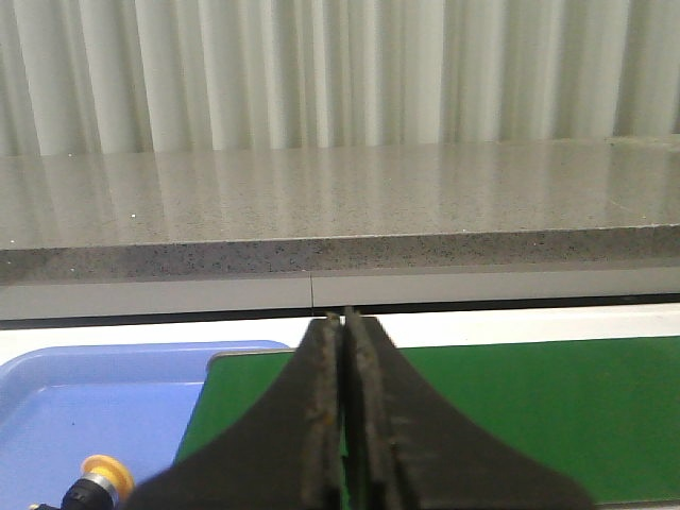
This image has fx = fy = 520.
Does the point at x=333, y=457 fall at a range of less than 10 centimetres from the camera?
yes
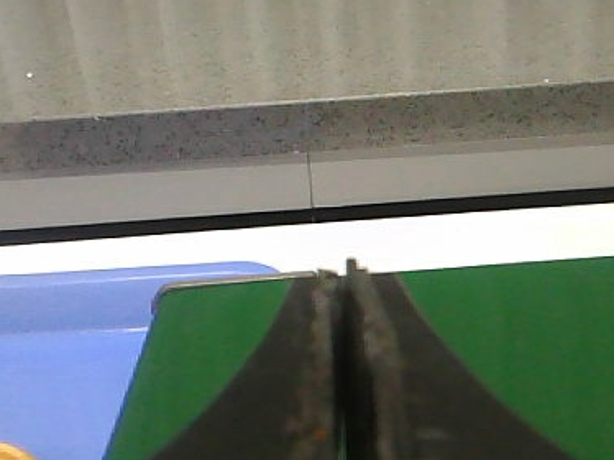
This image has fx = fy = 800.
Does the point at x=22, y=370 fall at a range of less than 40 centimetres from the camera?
no
